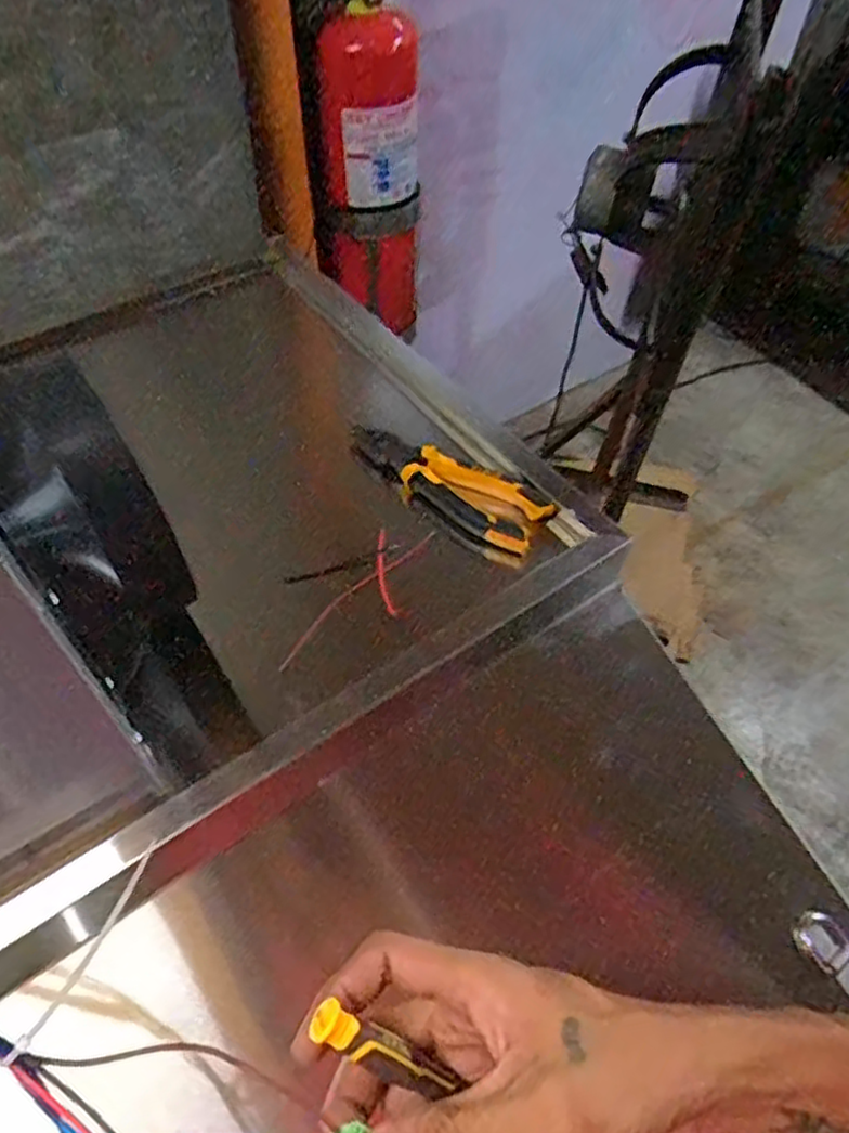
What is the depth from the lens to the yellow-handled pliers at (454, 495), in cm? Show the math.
Opposite edges: (351, 434), (535, 534)
Real size across the line of sight ≈ 15.7 cm
Apparent size = √((535 - 351)² + (534 - 434)²) = 209 px
Focal length ≈ 750 px
Distance = focal length · real size / apparent size = 750 · 15.7 / 209 = 56.3 cm
